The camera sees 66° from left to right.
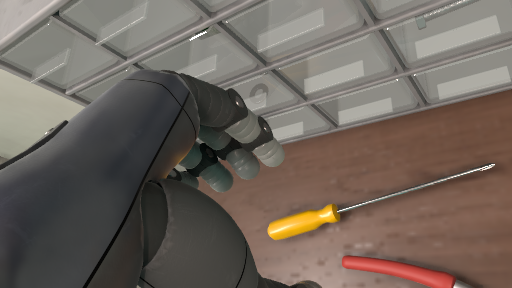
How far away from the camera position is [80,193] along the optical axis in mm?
80

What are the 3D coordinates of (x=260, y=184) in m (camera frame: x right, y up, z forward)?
(0.006, -0.051, 0.495)

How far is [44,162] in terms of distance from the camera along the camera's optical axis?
0.085 metres

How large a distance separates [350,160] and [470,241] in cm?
14.0

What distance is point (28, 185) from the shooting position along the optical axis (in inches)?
3.03

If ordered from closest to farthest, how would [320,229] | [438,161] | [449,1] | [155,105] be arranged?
[155,105] → [449,1] → [438,161] → [320,229]

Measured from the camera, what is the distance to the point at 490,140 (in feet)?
1.174

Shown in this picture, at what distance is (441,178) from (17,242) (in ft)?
1.181

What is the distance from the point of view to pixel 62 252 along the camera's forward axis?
7.2 centimetres

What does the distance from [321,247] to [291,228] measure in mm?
37

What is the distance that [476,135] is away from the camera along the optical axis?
36.6 centimetres

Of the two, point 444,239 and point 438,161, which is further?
point 438,161

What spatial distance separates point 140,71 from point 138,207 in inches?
2.37

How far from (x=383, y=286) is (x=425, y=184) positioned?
0.103 m

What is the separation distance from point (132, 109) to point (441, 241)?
1.083 ft

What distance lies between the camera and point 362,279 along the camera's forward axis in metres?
0.382

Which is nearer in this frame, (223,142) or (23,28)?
(223,142)

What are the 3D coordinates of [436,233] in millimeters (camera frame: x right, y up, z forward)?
(164, -81, 357)

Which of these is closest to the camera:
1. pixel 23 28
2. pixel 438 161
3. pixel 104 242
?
pixel 104 242

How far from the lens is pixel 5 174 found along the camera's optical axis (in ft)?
0.265

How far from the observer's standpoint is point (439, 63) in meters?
0.329

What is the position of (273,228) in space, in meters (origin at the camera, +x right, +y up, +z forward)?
(0.019, -0.094, 0.437)

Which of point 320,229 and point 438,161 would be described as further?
point 320,229
